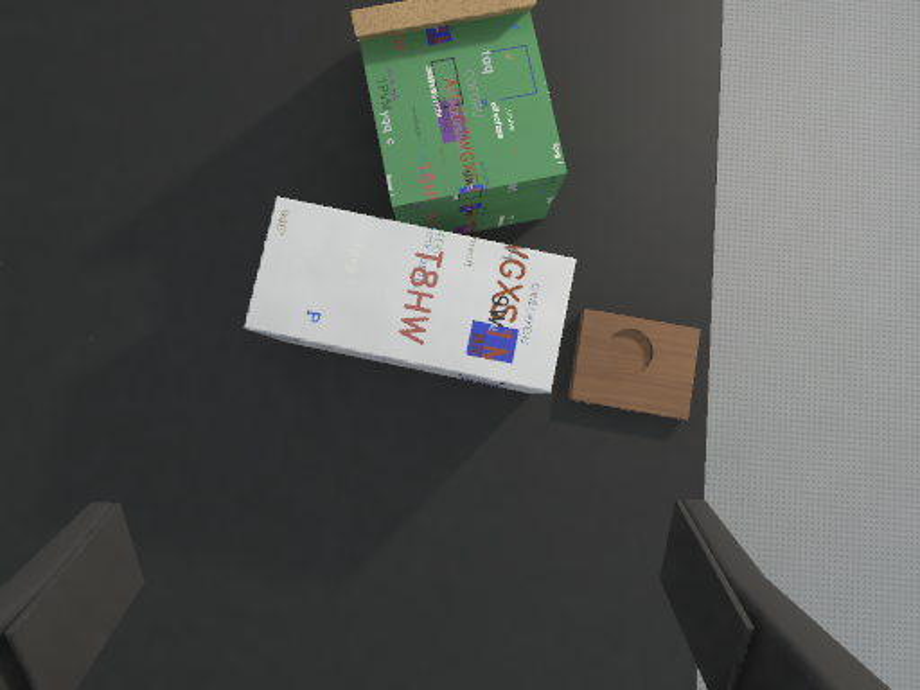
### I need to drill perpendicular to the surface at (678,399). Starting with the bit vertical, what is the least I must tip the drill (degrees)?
Approx. 0 degrees.

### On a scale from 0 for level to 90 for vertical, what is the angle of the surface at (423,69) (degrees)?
Approx. 0 degrees.

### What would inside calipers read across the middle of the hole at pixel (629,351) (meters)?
Approx. 0.026 m.

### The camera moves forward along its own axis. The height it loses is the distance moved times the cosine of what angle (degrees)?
Approx. 6 degrees.

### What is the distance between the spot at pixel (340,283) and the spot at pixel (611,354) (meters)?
Approx. 0.153 m.

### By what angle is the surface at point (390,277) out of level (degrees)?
Approx. 0 degrees.

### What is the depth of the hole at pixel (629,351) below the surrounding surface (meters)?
Approx. 0.003 m.

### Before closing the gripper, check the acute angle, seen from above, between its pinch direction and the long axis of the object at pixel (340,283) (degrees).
Approx. 12 degrees.

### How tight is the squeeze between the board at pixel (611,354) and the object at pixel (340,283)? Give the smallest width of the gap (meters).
Approx. 0.019 m.

